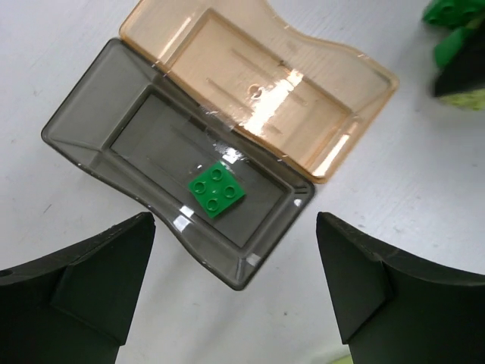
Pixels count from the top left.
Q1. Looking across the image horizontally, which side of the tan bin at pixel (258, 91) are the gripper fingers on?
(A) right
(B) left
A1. B

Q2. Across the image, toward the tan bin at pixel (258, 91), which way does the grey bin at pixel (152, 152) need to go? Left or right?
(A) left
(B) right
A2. B

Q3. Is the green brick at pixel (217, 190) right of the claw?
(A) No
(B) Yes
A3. A

